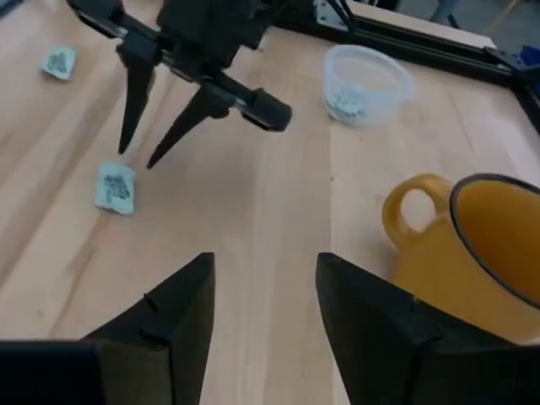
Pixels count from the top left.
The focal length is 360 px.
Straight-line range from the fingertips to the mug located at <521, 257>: 280 mm.
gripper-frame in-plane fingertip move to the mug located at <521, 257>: 219 mm right; 82 mm down.
